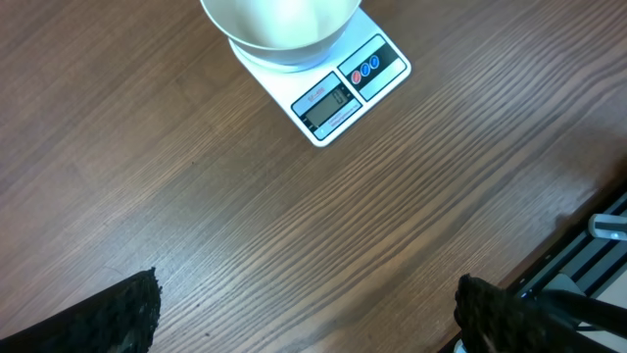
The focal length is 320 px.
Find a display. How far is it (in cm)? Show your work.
Location: (336, 99)
Opposite edges: (311, 121), (343, 93)
Apparent size = √((343 − 311)² + (121 − 93)²) = 43 px
Real size ≈ 5.1 cm
Distance from the camera = focal length × real size ÷ apparent size = 320 × 5.1 ÷ 43 = 38.0 cm
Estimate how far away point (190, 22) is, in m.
0.411
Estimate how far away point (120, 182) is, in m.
0.389
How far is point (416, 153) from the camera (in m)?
0.383
